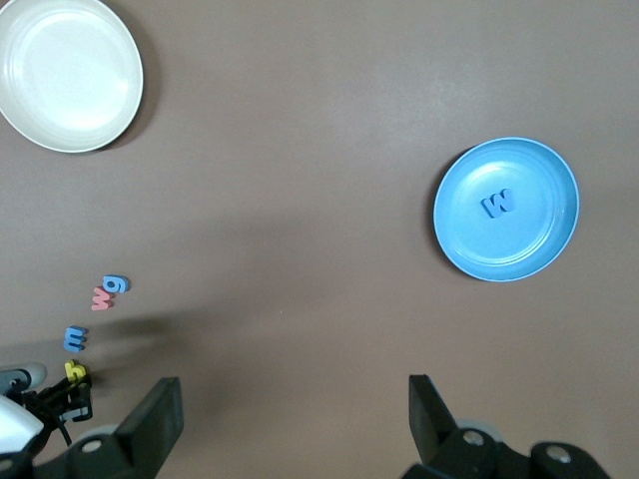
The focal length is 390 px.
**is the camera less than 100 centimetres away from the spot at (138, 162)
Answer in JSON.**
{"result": true}

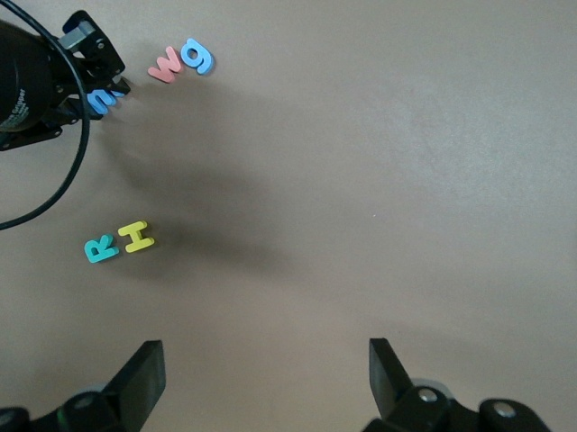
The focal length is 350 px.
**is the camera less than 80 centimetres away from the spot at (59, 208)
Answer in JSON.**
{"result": true}

